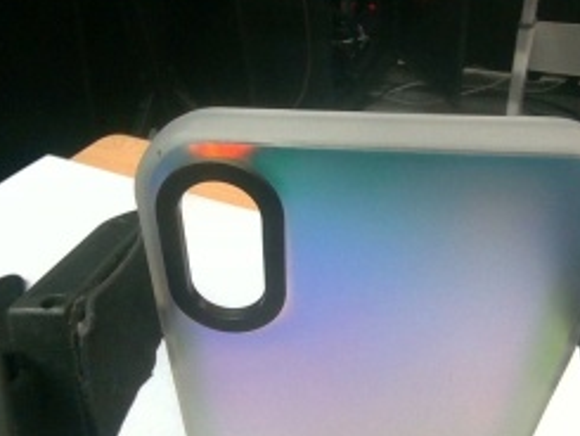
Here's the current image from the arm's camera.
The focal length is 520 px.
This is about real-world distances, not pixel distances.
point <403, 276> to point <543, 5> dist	182cm
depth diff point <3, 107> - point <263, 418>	118cm
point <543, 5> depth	157cm
